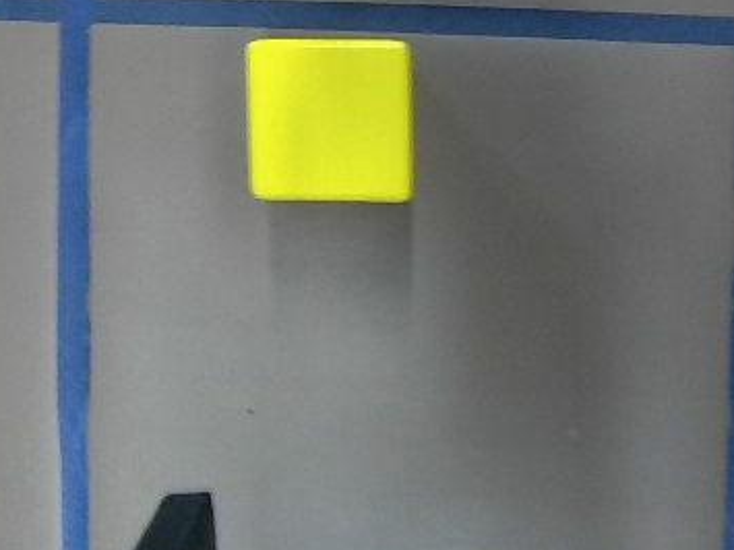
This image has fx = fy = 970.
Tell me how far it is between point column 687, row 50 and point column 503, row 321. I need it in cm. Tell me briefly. roughly 11.7 cm
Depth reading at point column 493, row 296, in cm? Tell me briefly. Maybe 35.2 cm.
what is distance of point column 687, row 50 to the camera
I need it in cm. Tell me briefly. Estimated at 33.4 cm.
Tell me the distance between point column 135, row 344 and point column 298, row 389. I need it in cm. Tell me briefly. It's about 6.2 cm.
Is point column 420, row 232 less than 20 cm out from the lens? nope
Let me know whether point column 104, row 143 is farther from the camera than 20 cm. yep
